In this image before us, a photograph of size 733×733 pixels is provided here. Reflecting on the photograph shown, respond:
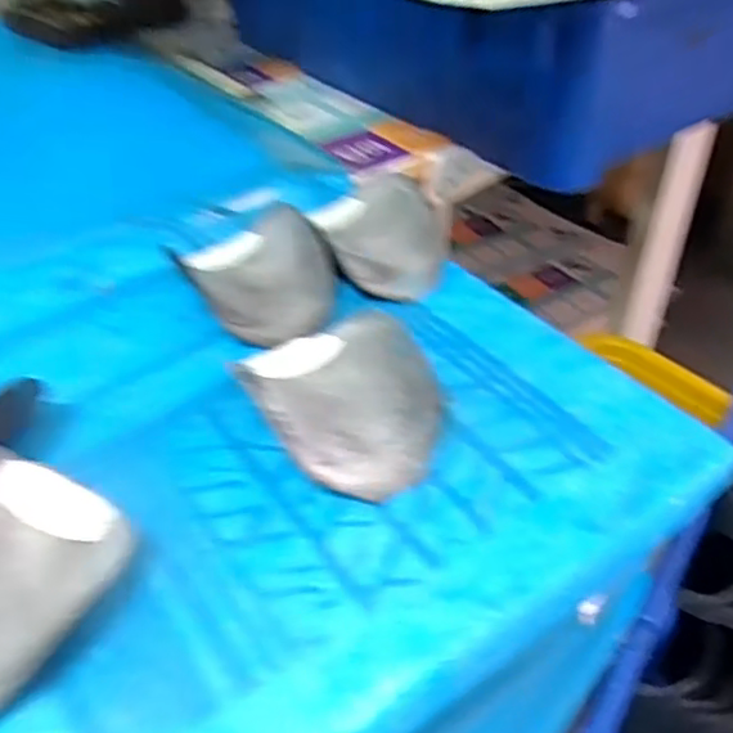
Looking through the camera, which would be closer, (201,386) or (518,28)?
(201,386)

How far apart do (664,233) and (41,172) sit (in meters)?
0.87

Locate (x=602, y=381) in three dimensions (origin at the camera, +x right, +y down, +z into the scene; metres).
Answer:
(0.151, 0.009, 0.494)

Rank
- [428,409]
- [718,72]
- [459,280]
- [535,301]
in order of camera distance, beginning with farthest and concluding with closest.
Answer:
[535,301] > [718,72] > [459,280] > [428,409]

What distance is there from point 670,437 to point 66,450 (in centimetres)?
35.2

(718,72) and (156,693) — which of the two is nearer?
(156,693)

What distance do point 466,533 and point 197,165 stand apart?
0.51 metres

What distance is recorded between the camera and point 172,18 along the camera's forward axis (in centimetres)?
106.0

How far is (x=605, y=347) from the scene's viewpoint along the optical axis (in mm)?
1083

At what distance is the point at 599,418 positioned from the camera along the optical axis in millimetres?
466

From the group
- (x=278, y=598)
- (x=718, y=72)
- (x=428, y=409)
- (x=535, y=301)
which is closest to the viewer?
(x=278, y=598)

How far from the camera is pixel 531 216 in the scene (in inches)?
82.56

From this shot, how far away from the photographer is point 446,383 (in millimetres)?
486

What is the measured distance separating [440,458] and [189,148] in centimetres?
50.4

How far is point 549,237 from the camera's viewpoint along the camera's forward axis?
1941 mm

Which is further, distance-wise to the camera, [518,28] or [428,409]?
[518,28]

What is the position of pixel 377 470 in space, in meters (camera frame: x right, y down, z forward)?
(0.006, 0.057, 0.425)

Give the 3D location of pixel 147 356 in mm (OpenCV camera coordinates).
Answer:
(-145, -6, 511)

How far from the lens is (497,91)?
690 mm

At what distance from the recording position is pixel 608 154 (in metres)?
0.70

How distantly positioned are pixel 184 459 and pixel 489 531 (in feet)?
0.58

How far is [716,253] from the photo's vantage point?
188.5 centimetres

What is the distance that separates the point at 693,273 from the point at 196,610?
1835 mm
